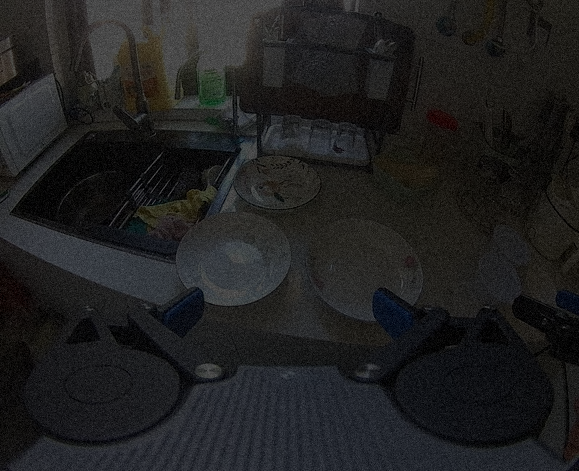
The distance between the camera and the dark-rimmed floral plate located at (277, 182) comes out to five hundred ninety-four millimetres.
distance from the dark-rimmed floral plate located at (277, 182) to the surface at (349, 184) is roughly one hundred sixty-seven millimetres
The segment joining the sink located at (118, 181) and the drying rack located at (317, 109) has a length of six hundred ninety-six millimetres.
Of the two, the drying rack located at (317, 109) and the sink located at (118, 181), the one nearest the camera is the drying rack.
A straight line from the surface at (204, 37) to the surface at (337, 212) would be seven hundred twelve millimetres long.
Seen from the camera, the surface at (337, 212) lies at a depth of five hundred forty-eight millimetres.
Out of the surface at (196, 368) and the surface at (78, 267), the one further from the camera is the surface at (78, 267).
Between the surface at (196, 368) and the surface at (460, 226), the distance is six hundred fifty-three millimetres.
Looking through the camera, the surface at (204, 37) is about six hundred ninety-two millimetres away.
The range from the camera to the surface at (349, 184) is six hundred twelve millimetres.
